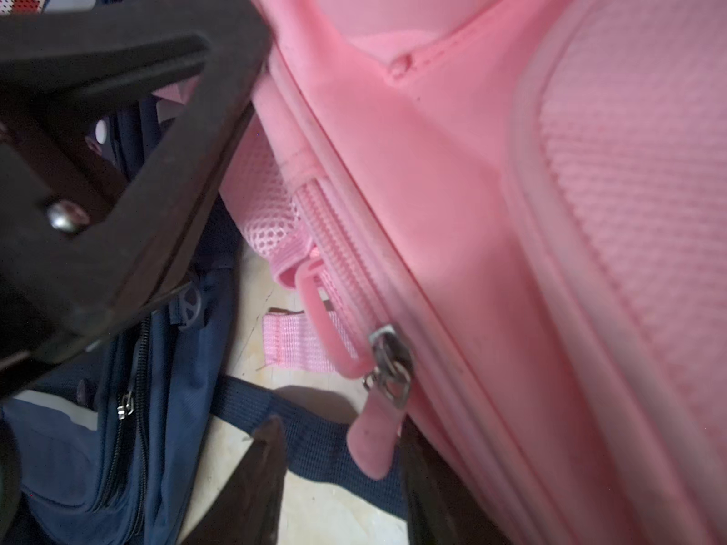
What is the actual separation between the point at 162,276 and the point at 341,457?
9.7cm

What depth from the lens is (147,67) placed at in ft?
0.246

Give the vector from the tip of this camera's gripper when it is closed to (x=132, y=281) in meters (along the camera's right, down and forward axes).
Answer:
(-0.047, -0.048, -0.027)

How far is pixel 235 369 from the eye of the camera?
0.175m

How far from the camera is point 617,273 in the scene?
5.6cm

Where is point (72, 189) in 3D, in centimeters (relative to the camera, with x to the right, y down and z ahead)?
(-7.3, -1.9, 6.9)

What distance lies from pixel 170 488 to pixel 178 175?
0.170 m

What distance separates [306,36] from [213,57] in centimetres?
2.5

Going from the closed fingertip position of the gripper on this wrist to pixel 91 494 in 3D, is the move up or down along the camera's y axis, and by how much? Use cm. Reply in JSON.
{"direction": "down", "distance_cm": 7.1}

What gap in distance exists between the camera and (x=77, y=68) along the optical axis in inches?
2.64

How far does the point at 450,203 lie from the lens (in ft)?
0.246

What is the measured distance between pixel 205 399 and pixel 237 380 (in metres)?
0.019

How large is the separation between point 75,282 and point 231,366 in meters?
0.126

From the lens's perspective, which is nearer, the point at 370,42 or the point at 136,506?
the point at 370,42

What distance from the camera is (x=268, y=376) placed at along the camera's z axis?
0.163m

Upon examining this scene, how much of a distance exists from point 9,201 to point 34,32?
1.46 inches

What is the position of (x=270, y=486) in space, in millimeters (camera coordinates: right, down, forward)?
(-25, 53, 80)

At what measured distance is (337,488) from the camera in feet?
0.461

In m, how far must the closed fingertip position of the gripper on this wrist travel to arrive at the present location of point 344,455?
0.040

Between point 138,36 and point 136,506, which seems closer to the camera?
point 138,36

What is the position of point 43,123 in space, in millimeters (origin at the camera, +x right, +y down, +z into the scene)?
(-83, -36, 71)

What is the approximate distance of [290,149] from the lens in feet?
0.267

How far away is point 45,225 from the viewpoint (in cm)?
6.1

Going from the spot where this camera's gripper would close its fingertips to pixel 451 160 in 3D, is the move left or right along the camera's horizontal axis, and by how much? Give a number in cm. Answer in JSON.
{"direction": "right", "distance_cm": 3.0}

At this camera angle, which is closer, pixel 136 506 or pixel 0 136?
pixel 0 136
